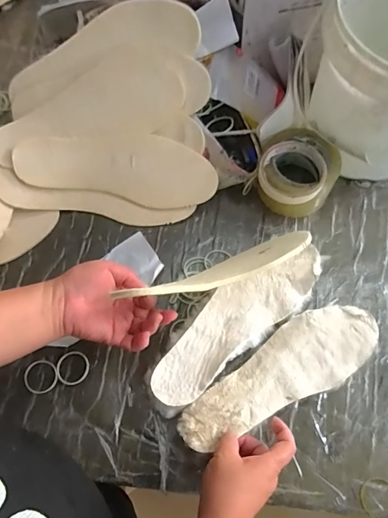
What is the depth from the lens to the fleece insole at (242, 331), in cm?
52.4
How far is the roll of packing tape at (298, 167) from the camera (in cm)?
55.9
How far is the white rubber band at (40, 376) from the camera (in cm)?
50.8
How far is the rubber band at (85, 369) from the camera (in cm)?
51.3
